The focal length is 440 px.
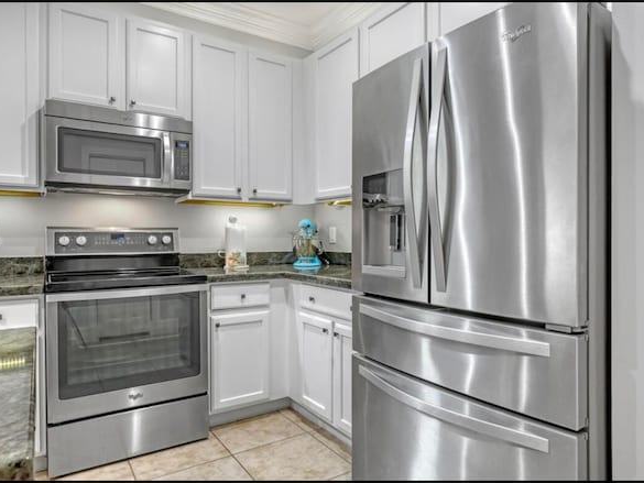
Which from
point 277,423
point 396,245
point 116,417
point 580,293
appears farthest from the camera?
point 277,423

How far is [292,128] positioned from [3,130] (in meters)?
1.57

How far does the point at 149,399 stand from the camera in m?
2.12

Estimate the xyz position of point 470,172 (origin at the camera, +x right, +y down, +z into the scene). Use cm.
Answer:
(42, -20, 126)

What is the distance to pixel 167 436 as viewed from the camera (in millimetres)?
2151

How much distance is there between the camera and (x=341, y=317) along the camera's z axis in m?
2.09

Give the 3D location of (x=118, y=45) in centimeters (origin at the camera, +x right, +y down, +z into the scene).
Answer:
(-108, -104, 230)

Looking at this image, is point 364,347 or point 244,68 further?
point 244,68

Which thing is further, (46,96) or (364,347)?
(46,96)

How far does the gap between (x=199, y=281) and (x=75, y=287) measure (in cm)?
56

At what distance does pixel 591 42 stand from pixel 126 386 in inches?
86.8

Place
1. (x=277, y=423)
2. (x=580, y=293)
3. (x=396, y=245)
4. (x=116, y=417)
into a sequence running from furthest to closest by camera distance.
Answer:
1. (x=277, y=423)
2. (x=116, y=417)
3. (x=396, y=245)
4. (x=580, y=293)

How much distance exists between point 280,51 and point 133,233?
1.62m

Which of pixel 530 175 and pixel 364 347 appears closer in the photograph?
pixel 530 175

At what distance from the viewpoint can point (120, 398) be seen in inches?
80.8

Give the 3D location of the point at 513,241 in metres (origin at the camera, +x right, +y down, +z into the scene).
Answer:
(0.50, 0.00, 1.16)

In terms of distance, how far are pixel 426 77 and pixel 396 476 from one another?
1.32 m

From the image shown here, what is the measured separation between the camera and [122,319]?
205cm

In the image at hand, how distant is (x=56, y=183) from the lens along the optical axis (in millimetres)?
2101

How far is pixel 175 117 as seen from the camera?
246 centimetres

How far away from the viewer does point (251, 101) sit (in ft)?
8.95

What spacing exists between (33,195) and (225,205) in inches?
42.3

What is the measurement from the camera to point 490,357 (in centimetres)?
121
